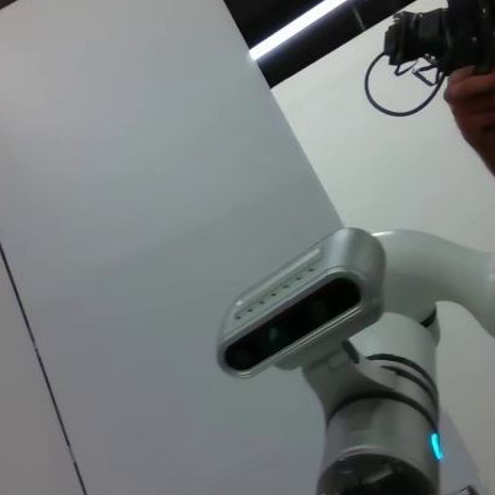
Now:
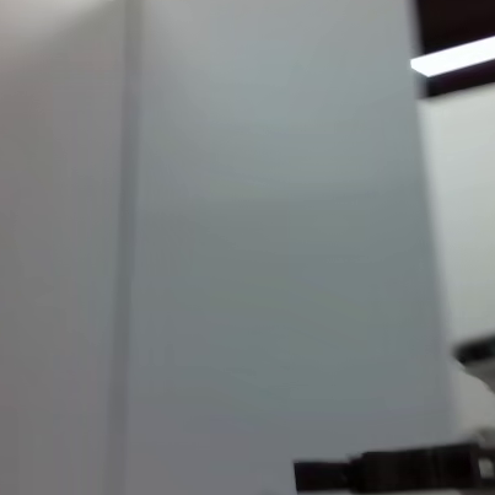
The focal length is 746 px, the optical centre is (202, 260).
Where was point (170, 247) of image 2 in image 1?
[76, 329]
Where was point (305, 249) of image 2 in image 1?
[216, 285]
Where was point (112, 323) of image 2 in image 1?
[43, 431]
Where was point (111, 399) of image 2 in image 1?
out of view
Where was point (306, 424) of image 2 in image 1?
[282, 463]
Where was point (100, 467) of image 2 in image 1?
out of view
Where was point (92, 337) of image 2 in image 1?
[27, 455]
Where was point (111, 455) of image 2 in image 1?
out of view
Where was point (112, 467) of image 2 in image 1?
out of view
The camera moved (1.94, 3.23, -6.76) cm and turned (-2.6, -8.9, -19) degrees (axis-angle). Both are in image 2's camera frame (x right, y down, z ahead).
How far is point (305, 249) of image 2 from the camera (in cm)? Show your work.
Same point in image 1: (216, 285)
Lens distortion: small
Without the rotation = (216, 285) rotated by (2.6, 8.9, 19) degrees = (328, 274)
Parallax in y = 274 − 249 = 25 px
Pixels from centre = 274 − 260 = 14 px
Depth = (focal length × move down − pixels from centre × move ahead) / parallax = (746 × 3.23 − 14 × (-6.76)) / 25 = (2409.58 − (-94.64)) / 25 = 2504.22 / 25 = 100.2 cm
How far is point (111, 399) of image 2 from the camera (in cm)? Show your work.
Same point in image 1: out of view, so can't triangulate
Depth by eye ≈ 103.6 cm
